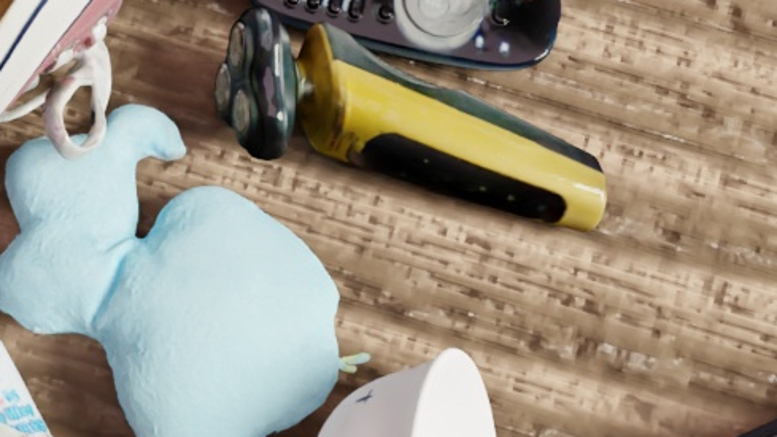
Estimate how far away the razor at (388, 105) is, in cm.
59.6
